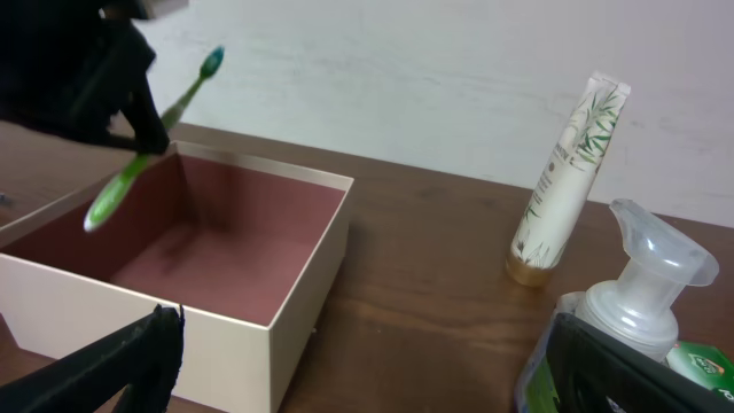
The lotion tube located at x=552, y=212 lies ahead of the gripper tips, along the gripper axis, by 23.2 centimetres.
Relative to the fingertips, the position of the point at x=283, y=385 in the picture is lower.
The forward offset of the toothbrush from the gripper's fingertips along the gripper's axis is 16.7 centimetres.
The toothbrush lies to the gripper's left.
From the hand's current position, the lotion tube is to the right.
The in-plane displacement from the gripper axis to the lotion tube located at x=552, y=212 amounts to 16.9 centimetres to the right and 7.5 centimetres down.
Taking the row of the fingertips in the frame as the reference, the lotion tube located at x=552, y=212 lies above it.
